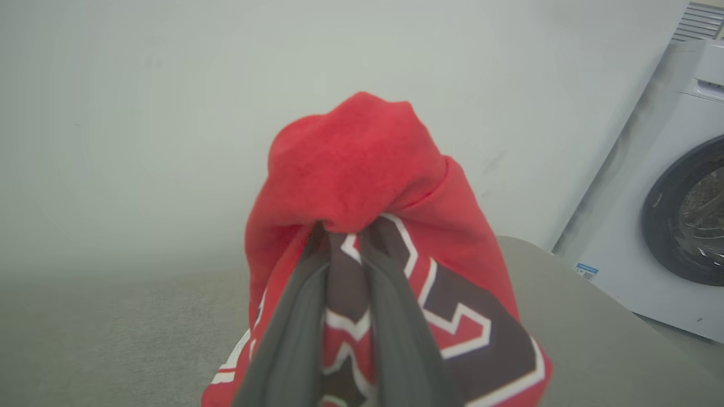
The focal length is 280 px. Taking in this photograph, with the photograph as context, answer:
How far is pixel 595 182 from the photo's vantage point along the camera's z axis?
2.970 ft

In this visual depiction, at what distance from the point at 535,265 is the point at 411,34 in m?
0.522

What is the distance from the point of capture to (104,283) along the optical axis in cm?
33.3

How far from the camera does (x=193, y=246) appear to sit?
51.4cm

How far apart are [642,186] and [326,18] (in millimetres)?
1111

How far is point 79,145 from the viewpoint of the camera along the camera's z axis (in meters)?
0.384

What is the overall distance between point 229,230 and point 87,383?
1.041 ft

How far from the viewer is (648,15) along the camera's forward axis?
654mm

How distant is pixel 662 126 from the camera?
769mm

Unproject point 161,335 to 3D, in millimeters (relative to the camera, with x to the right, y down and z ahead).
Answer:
(-206, 147, 278)

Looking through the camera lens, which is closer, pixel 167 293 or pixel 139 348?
pixel 139 348

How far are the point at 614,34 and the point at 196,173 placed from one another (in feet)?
3.273

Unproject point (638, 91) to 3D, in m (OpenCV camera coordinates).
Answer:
(0.835, -0.310, 0.774)

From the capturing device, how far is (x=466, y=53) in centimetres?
53.8

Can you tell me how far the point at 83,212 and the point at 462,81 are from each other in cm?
72.0

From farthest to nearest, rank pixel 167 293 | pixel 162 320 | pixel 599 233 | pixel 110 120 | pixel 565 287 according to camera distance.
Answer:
1. pixel 599 233
2. pixel 565 287
3. pixel 110 120
4. pixel 167 293
5. pixel 162 320

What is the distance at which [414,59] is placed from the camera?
506 mm

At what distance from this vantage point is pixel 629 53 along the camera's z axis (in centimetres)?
69.2

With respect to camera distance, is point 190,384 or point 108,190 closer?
point 190,384

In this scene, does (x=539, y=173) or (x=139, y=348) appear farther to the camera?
(x=539, y=173)

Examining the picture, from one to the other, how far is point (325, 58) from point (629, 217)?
1.153m

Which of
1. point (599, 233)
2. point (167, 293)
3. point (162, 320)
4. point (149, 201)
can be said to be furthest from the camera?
point (599, 233)

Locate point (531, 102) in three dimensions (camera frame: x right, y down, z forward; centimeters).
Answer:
(41.6, -22.4, 65.2)
